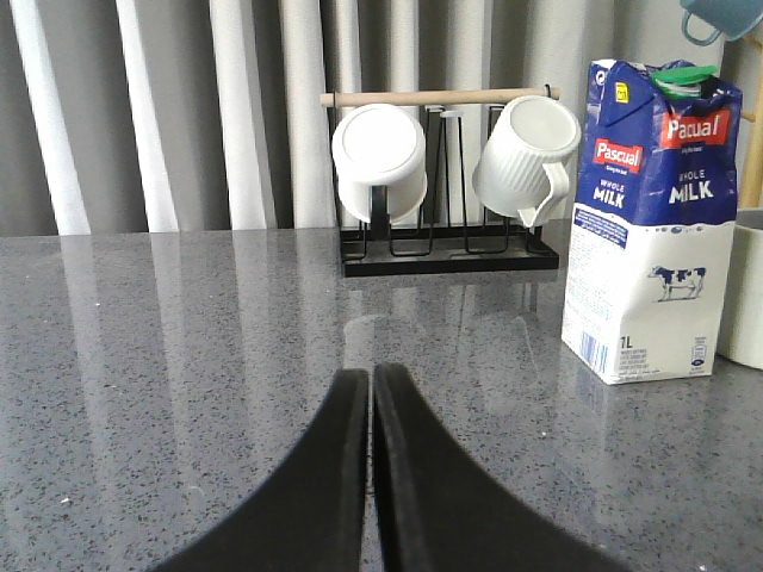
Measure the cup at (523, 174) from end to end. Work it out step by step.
True span ≈ 11.7 cm
Endpoints: (504, 215), (557, 103)
Apparent span = √((557 − 504)² + (215 − 103)²) = 124 px
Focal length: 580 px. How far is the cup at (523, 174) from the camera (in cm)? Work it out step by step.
Distance = focal length × true span ÷ apparent span = 580 × 11.7 ÷ 124 = 54.7 cm
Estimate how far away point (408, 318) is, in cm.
48.9
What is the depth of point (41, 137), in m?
0.711
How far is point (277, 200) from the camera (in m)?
0.782
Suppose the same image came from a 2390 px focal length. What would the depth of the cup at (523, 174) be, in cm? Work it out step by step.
Distance = focal length × true span ÷ apparent span = 2390 × 11.7 ÷ 124 = 225.5 cm
